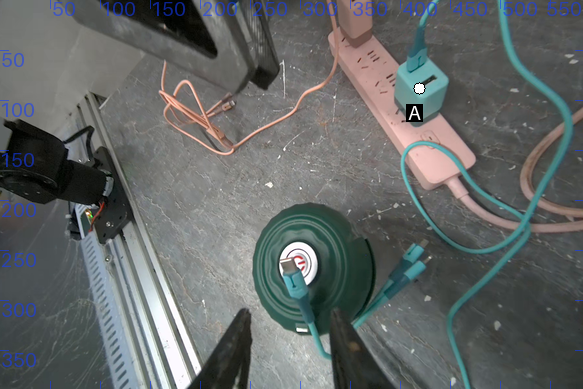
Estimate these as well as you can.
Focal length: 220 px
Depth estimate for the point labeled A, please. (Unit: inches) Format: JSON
{"answer_in": 7.3}
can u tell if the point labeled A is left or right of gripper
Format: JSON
{"answer": "right"}
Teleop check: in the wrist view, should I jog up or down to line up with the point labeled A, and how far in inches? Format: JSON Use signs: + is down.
{"down_in": -3.1}
